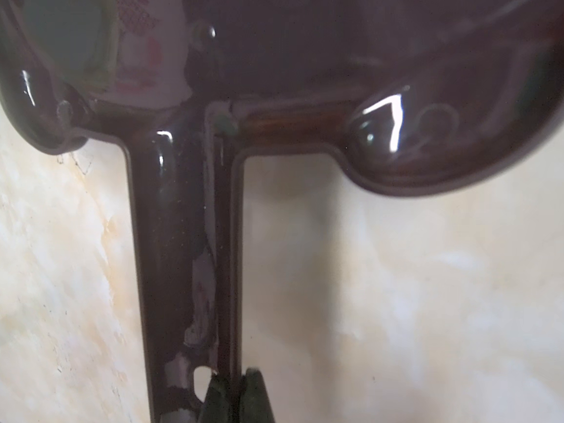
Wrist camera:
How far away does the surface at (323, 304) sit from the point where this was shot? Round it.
The surface at (323, 304) sits 4in from the camera.
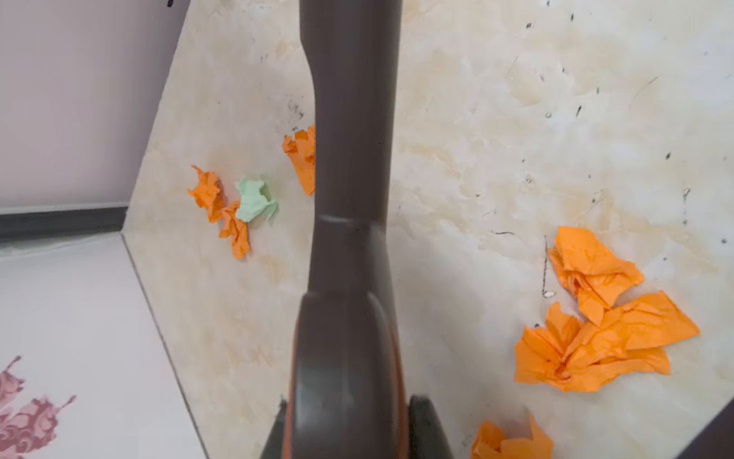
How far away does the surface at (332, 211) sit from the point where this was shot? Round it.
The surface at (332, 211) sits 4in from the camera.
